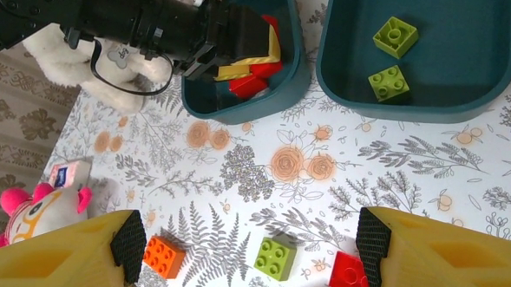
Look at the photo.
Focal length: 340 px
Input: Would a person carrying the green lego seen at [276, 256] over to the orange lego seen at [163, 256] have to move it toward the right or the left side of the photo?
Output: left
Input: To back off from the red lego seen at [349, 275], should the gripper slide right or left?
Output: left
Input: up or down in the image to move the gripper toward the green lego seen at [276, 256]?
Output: down
